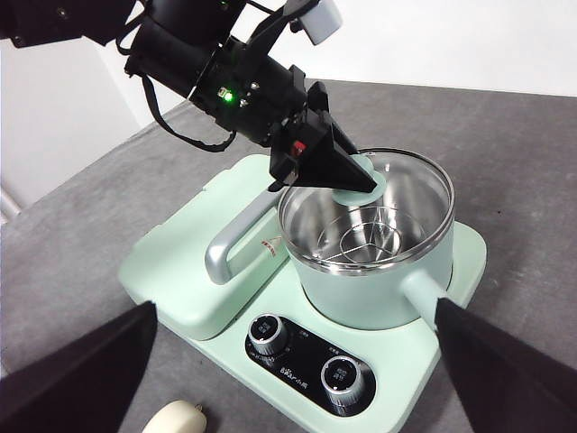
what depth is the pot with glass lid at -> The camera is 0.374 meters from the pot with glass lid.
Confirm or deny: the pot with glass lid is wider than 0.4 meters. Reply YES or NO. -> NO
